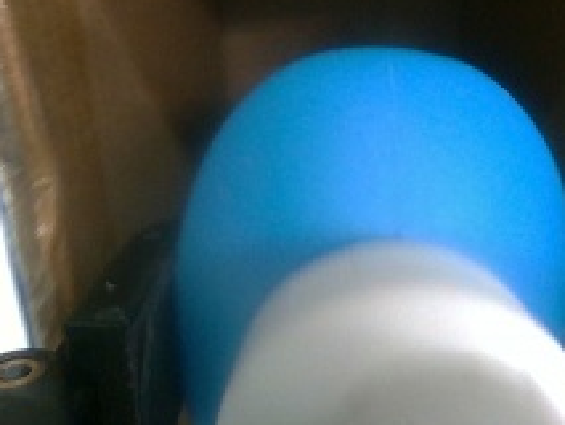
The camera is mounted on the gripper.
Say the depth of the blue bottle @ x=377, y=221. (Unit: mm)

73 mm.

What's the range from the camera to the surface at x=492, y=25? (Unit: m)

0.182 m.

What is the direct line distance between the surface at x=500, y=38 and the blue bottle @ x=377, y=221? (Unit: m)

0.128 m.

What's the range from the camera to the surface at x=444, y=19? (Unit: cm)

21.6 cm.

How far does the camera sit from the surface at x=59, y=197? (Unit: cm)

8.0 cm.

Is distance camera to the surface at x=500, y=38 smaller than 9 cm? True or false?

False.

